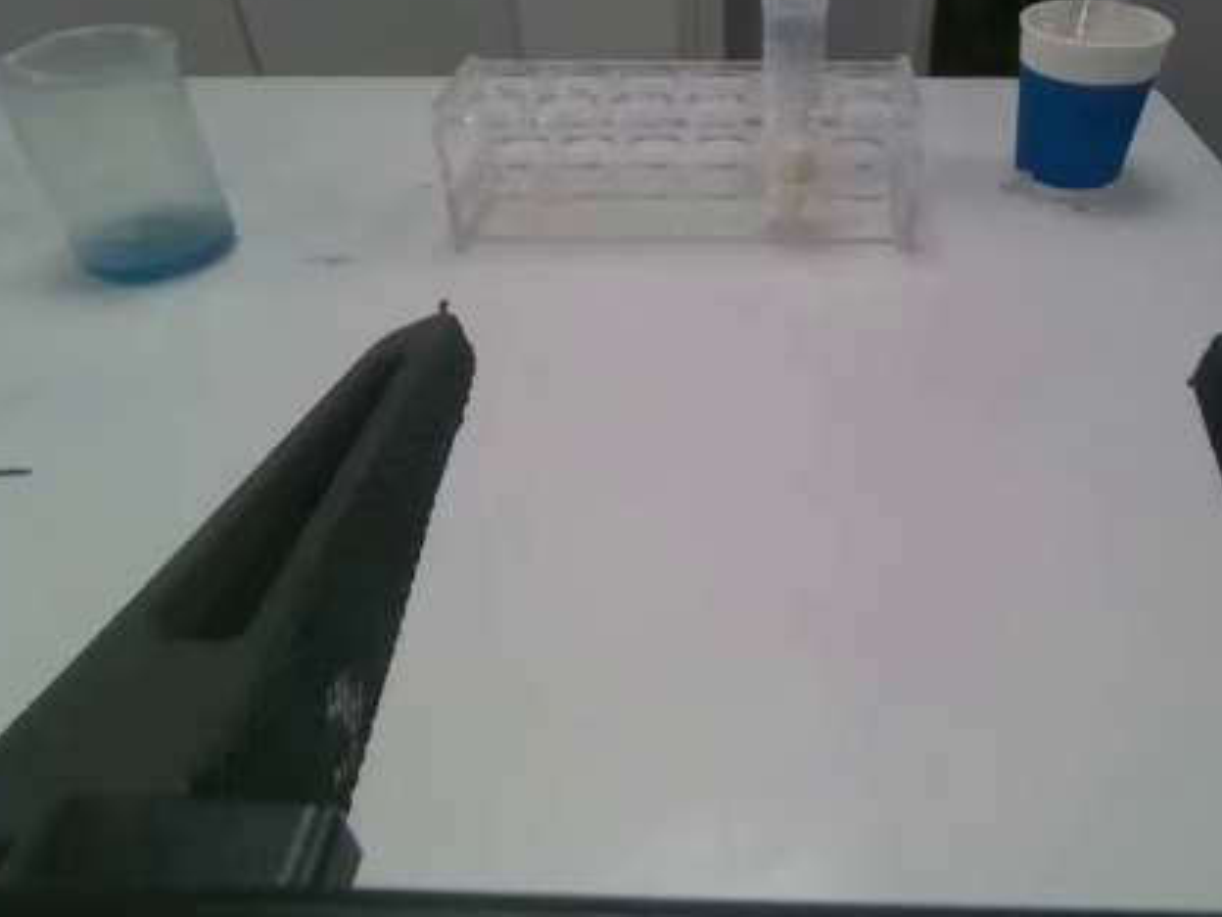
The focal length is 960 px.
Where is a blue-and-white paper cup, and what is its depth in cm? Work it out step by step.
Position in the image: (1091, 69)
Edge pixels: (1021, 94), (1144, 97)
Size in the image = √((1144 - 1021)² + (97 - 94)²) = 123 px
True size ≈ 6.2 cm
Distance from the camera = focal length × true size / size in the image = 960 × 6.2 / 123 = 48.4 cm
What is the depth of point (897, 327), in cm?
43.1
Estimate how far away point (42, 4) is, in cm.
128.9
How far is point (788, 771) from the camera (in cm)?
26.6
